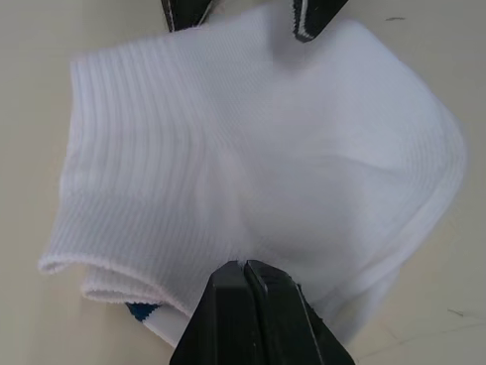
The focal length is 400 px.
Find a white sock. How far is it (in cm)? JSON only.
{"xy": [230, 141], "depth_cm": 11.0}
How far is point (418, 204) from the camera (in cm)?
9.8
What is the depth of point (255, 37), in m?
0.124
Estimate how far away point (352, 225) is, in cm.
9.7
